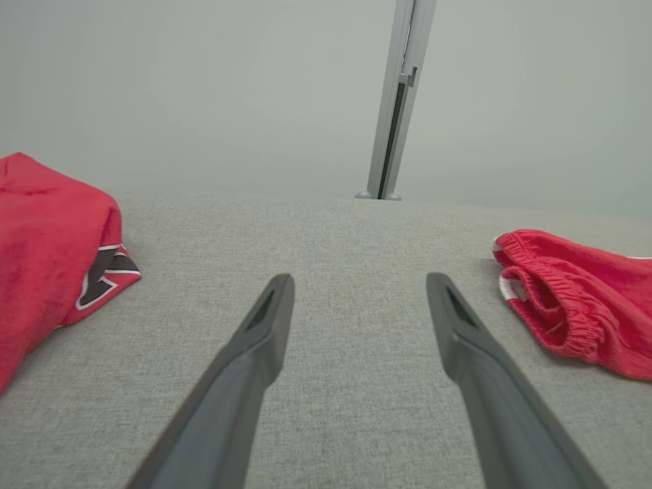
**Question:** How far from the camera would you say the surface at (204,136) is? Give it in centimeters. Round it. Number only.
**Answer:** 69

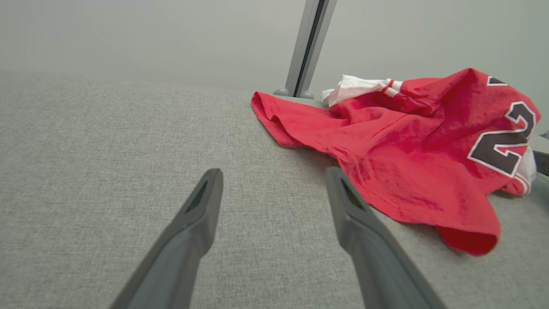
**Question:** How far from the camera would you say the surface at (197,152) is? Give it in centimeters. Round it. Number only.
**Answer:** 21

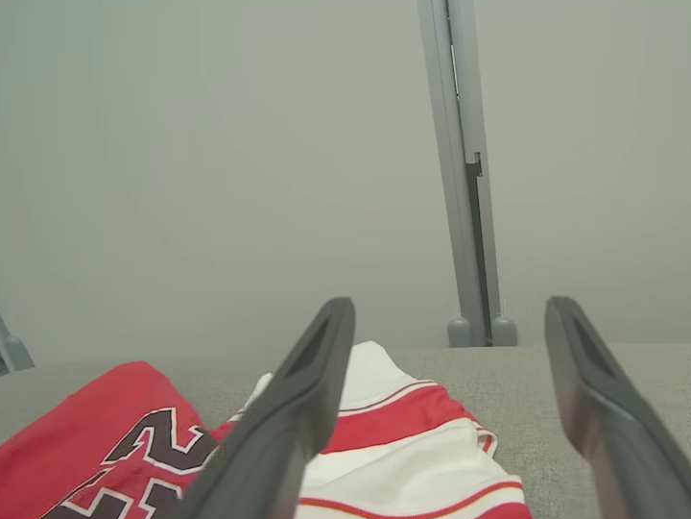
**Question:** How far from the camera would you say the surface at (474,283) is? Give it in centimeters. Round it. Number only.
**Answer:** 72

